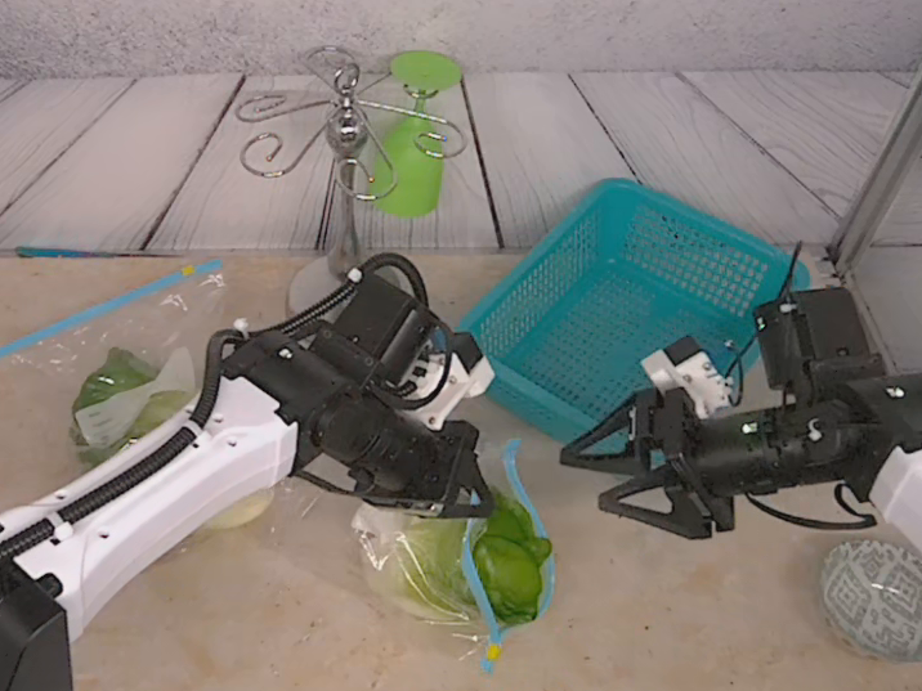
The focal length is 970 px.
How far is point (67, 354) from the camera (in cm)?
105.9
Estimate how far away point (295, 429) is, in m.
0.58
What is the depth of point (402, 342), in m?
0.67
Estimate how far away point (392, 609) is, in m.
0.92
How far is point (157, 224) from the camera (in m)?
1.24
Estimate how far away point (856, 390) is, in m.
0.57
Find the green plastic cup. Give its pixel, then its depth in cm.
(413, 166), 109.3 cm
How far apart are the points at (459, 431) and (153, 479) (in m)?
0.27
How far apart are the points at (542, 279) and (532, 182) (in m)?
0.14
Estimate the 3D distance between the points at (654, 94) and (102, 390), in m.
0.69
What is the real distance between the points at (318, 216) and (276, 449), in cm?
69.8
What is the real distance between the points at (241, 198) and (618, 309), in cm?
48.6
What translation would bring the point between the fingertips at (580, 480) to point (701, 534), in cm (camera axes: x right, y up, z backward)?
7.9, -3.3, 4.2
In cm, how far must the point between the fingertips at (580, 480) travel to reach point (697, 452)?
10.7
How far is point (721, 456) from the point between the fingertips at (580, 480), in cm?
12.1
